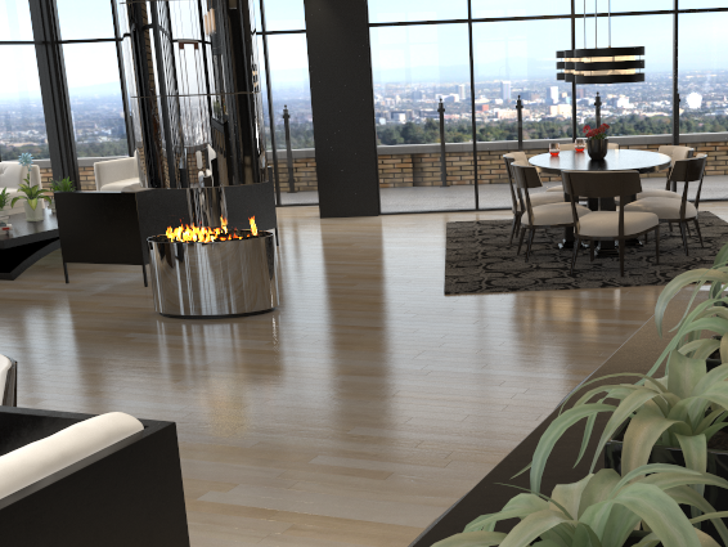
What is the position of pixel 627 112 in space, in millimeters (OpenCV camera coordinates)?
(2878, -1757, 12426)

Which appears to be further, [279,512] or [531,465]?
[279,512]

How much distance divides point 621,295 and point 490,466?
138 inches

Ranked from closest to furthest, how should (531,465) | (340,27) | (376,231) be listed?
(531,465) < (376,231) < (340,27)

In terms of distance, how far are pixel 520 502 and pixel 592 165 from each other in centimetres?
841

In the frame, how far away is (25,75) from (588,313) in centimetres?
870

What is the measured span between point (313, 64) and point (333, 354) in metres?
6.45

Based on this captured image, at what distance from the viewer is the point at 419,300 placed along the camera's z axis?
26.6 ft

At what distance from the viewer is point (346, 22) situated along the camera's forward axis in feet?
40.8

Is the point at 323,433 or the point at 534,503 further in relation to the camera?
the point at 323,433

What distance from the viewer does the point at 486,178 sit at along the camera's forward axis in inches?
500

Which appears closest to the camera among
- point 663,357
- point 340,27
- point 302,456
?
point 663,357

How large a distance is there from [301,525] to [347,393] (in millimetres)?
1740

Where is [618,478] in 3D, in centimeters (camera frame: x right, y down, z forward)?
(24, 19, 104)

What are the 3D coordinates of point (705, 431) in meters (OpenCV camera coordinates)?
(0.38, 0.18, 1.23)

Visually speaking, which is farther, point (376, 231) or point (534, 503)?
point (376, 231)

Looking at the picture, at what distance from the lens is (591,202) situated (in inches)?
399

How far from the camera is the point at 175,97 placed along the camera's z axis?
25.0 ft

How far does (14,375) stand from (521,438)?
2.14 m

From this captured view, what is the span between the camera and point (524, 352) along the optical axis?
648cm

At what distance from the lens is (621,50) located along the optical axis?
8520 millimetres

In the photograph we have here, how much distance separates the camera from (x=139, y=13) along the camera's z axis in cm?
761

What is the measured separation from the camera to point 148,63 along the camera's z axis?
7649 millimetres
